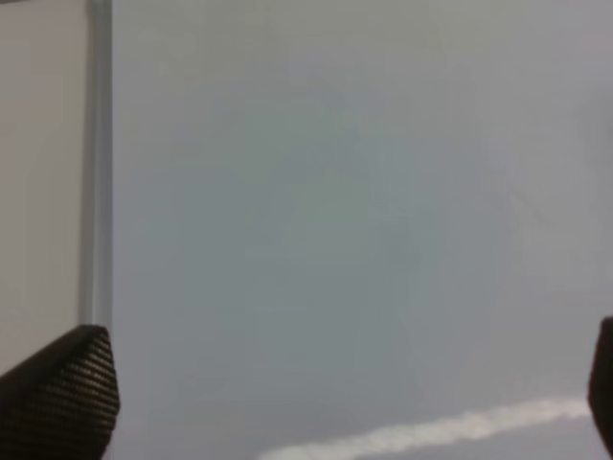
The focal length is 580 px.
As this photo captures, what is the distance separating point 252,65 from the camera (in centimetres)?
49.8

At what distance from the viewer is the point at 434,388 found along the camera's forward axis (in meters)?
0.39

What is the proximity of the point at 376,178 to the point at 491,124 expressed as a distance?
0.344 feet

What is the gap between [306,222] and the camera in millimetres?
437

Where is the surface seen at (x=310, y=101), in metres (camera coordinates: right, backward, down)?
(-0.001, -0.481, -0.110)

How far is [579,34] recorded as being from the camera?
19.77 inches

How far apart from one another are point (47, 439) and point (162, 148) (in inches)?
15.35

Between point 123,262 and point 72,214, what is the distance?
61mm

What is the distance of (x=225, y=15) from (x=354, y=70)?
13.0 cm

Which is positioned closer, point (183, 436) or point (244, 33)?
point (183, 436)

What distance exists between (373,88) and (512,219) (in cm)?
15.7

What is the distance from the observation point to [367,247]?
16.82 inches

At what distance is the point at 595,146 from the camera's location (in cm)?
45.5

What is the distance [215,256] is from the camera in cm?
42.9

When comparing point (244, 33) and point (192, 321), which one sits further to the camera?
point (244, 33)

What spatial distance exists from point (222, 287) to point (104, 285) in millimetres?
86

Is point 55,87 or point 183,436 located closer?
point 183,436

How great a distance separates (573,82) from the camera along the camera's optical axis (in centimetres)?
48.1

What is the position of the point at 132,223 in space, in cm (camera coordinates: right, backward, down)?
(-13.6, -44.3, -0.8)

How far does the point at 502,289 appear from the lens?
1.350 ft

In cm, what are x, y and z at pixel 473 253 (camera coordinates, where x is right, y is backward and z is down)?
(11.7, -42.3, 1.4)
